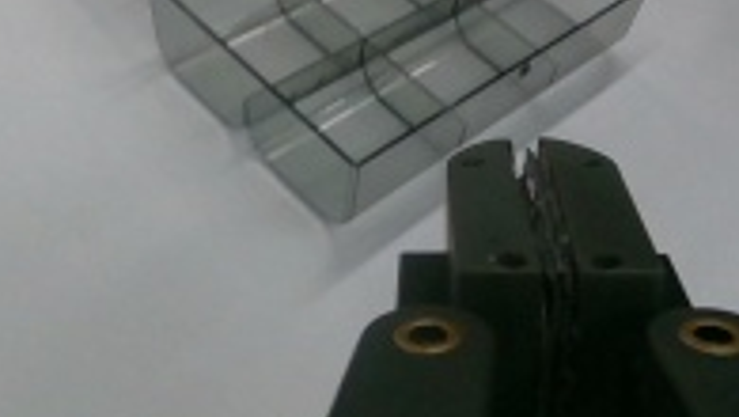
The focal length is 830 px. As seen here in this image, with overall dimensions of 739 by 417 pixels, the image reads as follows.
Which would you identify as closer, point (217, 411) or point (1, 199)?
point (217, 411)

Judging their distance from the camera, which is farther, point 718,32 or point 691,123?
point 718,32

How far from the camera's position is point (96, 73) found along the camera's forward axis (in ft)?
1.173

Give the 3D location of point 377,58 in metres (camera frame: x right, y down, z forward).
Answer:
(0.004, -0.066, 0.366)

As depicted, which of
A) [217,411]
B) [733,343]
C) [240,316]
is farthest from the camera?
[240,316]

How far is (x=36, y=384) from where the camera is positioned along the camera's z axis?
273 millimetres

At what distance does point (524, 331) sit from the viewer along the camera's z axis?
0.085 m

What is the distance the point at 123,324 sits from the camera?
0.289 m

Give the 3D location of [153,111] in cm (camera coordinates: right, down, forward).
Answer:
(-8.6, -3.9, 34.8)

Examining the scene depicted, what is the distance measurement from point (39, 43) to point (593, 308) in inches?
13.12

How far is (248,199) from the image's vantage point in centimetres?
32.7

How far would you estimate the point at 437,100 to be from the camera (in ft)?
1.186

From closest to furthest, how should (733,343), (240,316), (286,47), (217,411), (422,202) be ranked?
(733,343), (217,411), (240,316), (422,202), (286,47)

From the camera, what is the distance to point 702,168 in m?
0.363

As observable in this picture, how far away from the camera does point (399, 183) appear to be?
32.9 cm

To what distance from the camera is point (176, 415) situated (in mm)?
271

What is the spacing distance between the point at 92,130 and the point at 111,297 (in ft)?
0.257

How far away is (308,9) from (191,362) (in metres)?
0.175

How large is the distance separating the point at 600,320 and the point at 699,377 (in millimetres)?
16

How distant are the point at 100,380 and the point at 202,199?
80 mm

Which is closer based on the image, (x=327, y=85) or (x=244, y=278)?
(x=244, y=278)

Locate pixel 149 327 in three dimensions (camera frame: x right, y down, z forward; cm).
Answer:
(-7.3, 4.1, 28.9)
